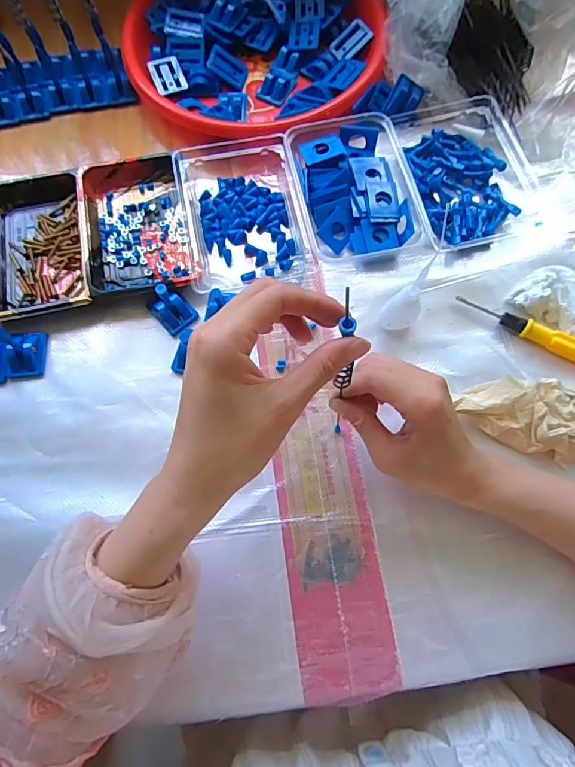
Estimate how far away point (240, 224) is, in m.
0.42
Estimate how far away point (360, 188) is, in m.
0.42
